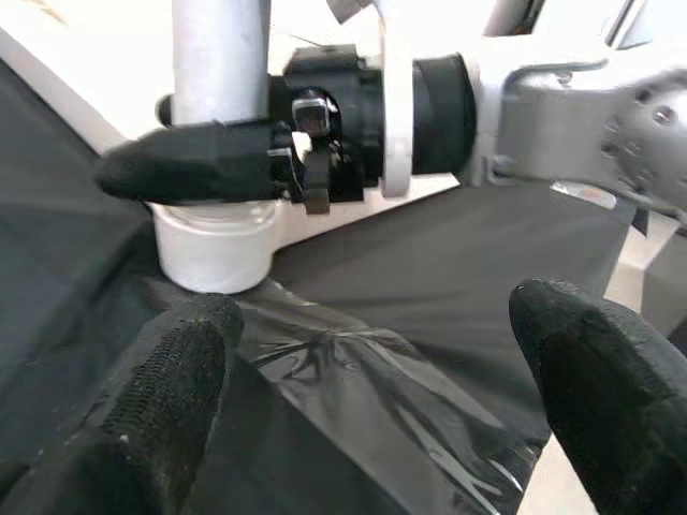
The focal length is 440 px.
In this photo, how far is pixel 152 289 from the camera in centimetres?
21.7

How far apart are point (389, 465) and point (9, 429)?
0.134 m

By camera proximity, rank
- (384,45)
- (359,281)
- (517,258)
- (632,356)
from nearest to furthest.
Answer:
(632,356) < (384,45) < (359,281) < (517,258)

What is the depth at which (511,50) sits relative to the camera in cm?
15.2

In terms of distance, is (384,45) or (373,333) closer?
(384,45)

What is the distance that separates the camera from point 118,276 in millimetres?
218

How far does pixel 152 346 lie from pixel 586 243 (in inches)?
15.01

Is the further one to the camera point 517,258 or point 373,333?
point 517,258

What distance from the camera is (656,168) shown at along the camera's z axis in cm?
14.3

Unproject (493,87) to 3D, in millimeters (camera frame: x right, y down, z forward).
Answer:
(50, -58, 149)

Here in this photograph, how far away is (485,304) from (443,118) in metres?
0.143

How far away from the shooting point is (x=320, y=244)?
0.281 metres

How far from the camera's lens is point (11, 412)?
0.497 ft

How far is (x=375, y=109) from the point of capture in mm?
151

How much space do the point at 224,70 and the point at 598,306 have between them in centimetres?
14.5

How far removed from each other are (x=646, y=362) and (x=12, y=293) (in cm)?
23.2

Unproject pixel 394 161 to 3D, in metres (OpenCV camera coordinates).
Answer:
(0.017, -0.034, 0.156)

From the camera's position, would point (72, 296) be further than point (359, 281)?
No

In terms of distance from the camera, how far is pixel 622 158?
15.0cm

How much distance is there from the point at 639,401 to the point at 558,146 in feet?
0.378

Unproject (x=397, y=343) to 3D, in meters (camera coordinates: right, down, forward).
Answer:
(0.025, 0.044, 0.222)

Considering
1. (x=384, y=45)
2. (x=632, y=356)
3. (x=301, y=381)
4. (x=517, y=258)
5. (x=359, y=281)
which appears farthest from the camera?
(x=517, y=258)

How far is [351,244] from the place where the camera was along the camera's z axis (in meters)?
0.289
